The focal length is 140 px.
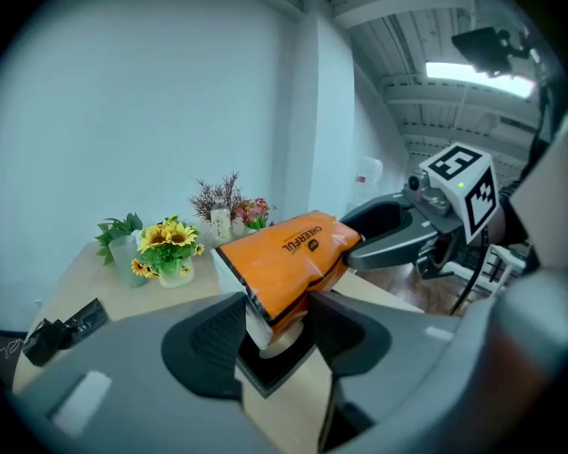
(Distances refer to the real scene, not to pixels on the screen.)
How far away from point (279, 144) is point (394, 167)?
365.5 centimetres

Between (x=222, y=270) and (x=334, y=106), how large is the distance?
1254 mm

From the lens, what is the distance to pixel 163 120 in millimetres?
469

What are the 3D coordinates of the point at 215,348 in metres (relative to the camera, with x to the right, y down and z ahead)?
(-0.036, 0.065, 0.057)

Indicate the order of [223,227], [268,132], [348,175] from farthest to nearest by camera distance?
[348,175]
[268,132]
[223,227]

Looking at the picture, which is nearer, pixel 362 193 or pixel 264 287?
pixel 264 287

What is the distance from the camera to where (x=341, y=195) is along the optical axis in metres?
1.193

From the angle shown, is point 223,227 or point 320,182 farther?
point 320,182

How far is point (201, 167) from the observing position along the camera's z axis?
0.684m

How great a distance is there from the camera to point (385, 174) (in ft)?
8.593

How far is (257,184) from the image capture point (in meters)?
0.945

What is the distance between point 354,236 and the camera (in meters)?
0.156

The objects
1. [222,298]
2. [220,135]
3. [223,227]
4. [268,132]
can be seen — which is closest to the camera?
[222,298]

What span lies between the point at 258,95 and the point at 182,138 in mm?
554

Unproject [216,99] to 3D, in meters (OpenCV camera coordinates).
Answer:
(-0.369, -0.711, 0.583)

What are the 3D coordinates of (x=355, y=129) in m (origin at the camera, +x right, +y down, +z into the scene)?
(0.935, -1.259, 1.533)

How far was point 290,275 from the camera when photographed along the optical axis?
0.103 meters

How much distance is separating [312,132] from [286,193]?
0.477 meters

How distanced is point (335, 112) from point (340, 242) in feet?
3.838

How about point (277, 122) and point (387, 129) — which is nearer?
point (277, 122)

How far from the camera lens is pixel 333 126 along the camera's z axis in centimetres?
88.7

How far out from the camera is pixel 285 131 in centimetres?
93.3

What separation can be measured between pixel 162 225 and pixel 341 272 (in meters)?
0.415
